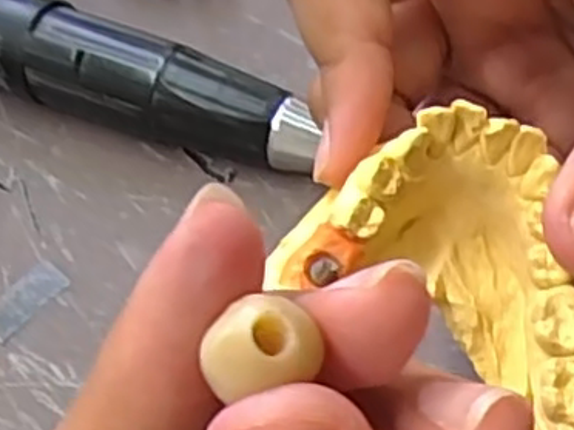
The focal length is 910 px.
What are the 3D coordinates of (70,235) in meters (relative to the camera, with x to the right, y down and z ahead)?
(-0.058, 0.006, 0.255)

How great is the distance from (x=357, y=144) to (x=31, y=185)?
0.137 meters

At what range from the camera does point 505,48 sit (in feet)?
0.607

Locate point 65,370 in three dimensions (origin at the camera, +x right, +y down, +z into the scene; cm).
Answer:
(-5.5, 3.9, 23.5)

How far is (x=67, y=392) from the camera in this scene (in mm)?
233

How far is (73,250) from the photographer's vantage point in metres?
0.252

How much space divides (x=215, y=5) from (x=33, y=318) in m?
0.109

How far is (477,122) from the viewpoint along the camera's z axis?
0.470 ft

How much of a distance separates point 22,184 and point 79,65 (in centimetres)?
3.9

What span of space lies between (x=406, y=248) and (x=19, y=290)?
0.127 meters

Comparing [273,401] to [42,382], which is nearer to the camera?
[273,401]

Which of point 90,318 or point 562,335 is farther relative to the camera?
point 90,318

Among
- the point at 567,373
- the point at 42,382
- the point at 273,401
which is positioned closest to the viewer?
the point at 273,401

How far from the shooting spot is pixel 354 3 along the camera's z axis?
15.6 centimetres

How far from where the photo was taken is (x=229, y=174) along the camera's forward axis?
25.4cm

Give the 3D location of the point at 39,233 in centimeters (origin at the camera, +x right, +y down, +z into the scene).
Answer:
(-6.6, 0.5, 25.7)

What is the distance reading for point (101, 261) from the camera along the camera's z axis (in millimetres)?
248

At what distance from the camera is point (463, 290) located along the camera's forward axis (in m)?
0.153

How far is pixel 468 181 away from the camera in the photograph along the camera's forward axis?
14.9 centimetres

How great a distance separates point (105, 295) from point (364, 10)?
120mm

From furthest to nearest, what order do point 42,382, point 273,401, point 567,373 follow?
point 42,382 → point 567,373 → point 273,401

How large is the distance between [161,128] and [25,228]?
4.6 cm
